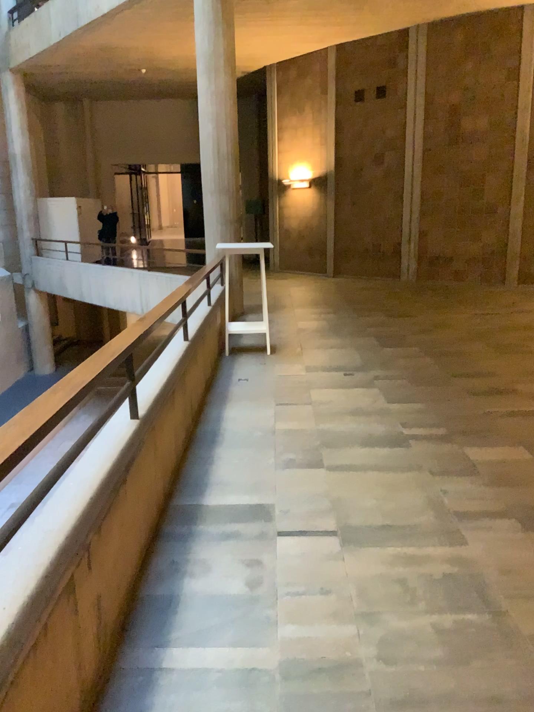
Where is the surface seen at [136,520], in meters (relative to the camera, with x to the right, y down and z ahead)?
(-0.58, 0.77, 2.66)

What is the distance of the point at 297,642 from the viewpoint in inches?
85.0

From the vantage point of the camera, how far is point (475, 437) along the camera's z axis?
4023mm

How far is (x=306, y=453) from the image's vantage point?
12.5ft

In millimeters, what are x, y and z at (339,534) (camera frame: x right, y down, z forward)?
(356, 901, 2867)

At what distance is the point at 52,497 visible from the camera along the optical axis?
2150mm

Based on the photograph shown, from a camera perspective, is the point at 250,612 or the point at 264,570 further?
the point at 264,570

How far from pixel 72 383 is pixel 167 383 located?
4.74 ft

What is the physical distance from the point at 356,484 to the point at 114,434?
57.8 inches

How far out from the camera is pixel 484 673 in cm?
200

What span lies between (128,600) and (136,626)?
140 millimetres

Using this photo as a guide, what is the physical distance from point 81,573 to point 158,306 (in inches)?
71.9

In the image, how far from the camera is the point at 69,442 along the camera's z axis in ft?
6.64

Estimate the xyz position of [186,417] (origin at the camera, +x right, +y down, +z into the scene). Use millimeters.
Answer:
(-545, 473, 4051)

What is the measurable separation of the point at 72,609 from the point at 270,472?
188cm

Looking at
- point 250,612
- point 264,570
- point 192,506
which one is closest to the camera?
point 250,612

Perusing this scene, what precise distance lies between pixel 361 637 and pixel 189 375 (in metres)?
2.44

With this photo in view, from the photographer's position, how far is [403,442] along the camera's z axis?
155 inches

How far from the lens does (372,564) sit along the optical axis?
262 centimetres

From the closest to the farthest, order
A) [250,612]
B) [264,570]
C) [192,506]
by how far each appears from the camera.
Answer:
[250,612], [264,570], [192,506]

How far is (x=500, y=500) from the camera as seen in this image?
124 inches

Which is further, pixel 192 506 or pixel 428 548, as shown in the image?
pixel 192 506
